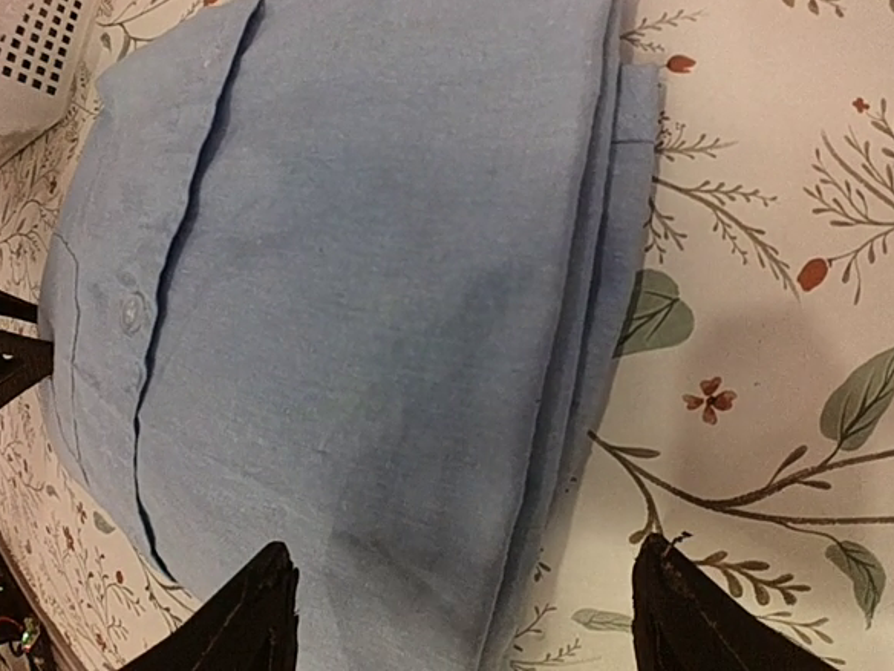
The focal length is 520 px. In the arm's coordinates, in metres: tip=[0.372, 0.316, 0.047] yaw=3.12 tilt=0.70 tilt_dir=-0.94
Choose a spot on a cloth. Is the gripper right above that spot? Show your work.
Cloth: pixel (343, 261)
Where the gripper would land: (483, 552)
Error right in the image ~ -0.033 m
Error up in the image ~ 0.065 m
Image right, in the arm's axes = (cos(yaw), sin(yaw)) = (cos(3.12), sin(3.12)) = (-1.000, 0.022)
Image up, in the arm's axes = (-sin(yaw), cos(yaw)) = (-0.022, -1.000)
Move = error right * image right + error up * image up = -0.033 * (-1.000, 0.022) + 0.065 * (-0.022, -1.000) = (0.032, -0.066) m
Goal = tip + move = (0.372, 0.316) + (0.032, -0.066) = (0.404, 0.250) m
Distance to move = sqrt(0.032**2 + (-0.066)**2) = 0.073 m
Lined up (within 0.02 m)? 0.073 >= 0.02, so no
